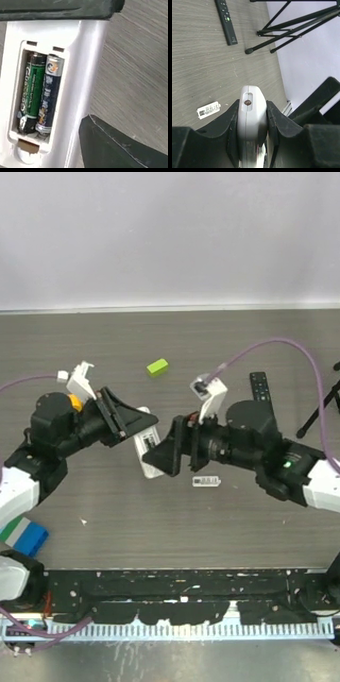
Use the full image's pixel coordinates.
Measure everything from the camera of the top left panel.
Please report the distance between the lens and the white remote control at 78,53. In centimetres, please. Roughly 15.1 centimetres from the viewpoint.
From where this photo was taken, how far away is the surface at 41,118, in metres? It's about 0.162 metres away.
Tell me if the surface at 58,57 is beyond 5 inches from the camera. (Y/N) Y
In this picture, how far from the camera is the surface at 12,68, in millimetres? 158 millimetres from the camera.
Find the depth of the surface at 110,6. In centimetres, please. The camera is 13.4 centimetres from the surface at 110,6.
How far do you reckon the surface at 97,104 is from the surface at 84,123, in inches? Approximately 8.0 inches.
